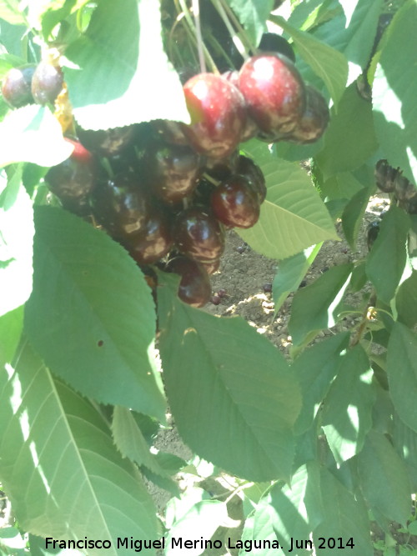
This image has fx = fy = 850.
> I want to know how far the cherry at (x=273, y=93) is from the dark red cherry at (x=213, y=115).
0.8 inches
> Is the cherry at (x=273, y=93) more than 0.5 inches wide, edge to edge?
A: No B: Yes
B
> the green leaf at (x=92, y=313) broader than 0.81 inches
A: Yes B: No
A
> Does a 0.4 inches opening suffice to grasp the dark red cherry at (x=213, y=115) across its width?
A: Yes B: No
B
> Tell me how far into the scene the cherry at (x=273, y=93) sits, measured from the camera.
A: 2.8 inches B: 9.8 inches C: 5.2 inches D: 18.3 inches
B
